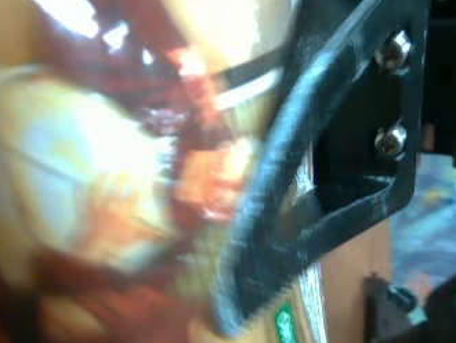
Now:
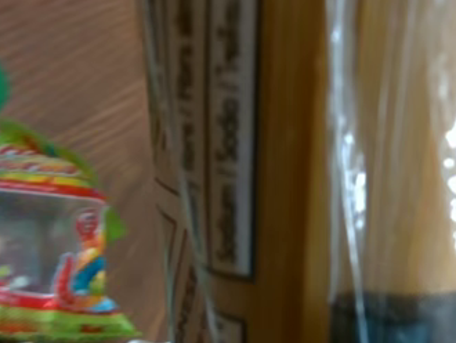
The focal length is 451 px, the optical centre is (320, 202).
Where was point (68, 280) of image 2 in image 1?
hidden
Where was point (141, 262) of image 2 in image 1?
hidden
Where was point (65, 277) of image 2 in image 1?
hidden
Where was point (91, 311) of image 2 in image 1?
out of view
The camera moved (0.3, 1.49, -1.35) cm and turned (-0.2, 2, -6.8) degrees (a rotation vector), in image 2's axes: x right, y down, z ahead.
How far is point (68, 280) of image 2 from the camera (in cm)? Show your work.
In image 1: hidden, so can't triangulate
Depth ≈ 27.1 cm
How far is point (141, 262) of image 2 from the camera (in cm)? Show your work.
In image 1: hidden, so can't triangulate
Depth ≈ 39.5 cm
